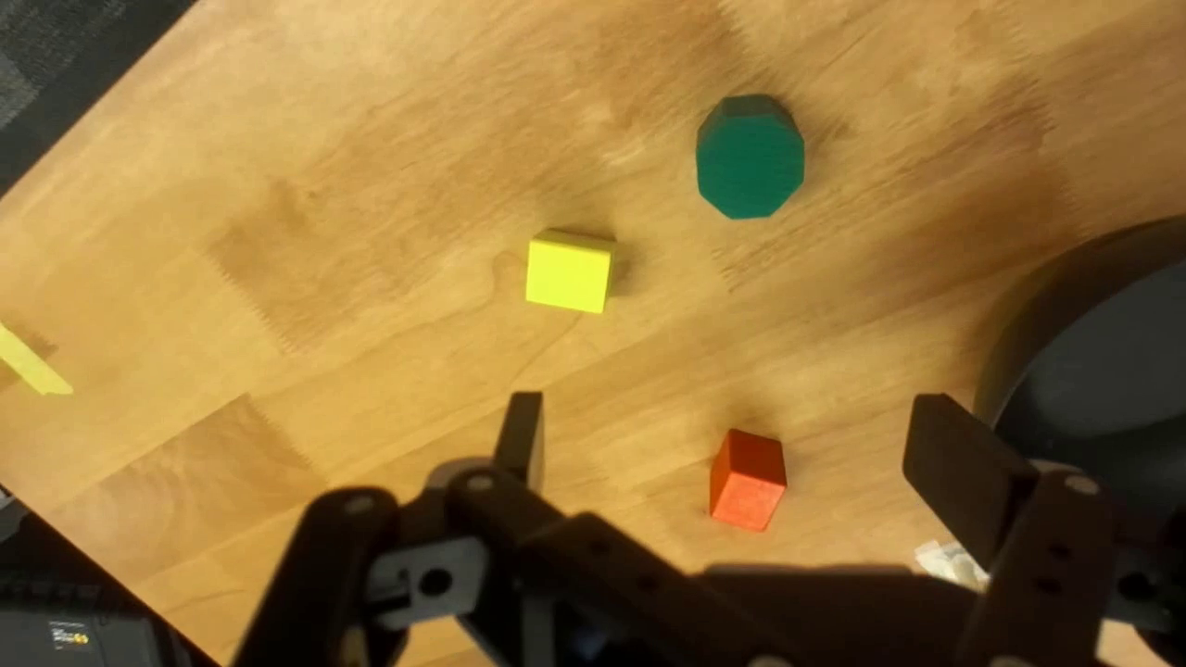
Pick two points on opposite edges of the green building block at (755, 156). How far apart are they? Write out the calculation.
Physical size ≈ 3.7 cm
Endpoints: (697, 160), (804, 153)
Size in the image = √((804 − 697)² + (160 − 153)²) = 107 px
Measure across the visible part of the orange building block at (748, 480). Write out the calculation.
Physical size ≈ 4.5 cm
Endpoints: (736, 525), (760, 436)
Size in the image = √((760 − 736)² + (525 − 436)²) = 92 px
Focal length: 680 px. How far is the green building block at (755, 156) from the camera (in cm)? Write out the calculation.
Depth = focal length × physical size / size in the image = 680 × 3.7 / 107 = 23.5 cm
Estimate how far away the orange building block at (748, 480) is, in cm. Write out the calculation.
Depth = focal length × physical size / size in the image = 680 × 4.5 / 92 = 33.3 cm
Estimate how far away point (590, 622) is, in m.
0.085
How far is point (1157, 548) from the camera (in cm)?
11.0
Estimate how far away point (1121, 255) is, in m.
0.234
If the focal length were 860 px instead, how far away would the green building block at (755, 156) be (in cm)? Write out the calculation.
Depth = focal length × physical size / size in the image = 860 × 3.7 / 107 = 29.7 cm
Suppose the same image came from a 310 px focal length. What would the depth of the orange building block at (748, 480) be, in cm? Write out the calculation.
Depth = focal length × physical size / size in the image = 310 × 4.5 / 92 = 15.2 cm
